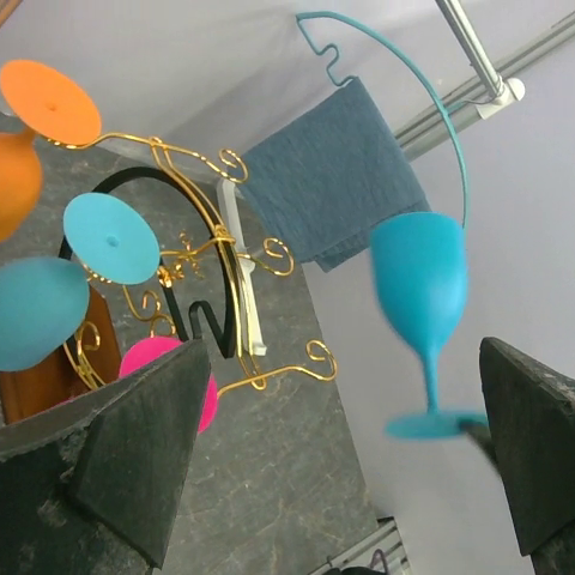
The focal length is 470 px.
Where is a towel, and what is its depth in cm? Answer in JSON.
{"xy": [332, 174], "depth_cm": 66.5}
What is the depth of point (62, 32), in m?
0.551
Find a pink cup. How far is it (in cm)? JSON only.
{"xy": [147, 347], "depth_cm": 31.9}
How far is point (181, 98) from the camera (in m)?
0.697
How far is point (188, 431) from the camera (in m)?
0.131
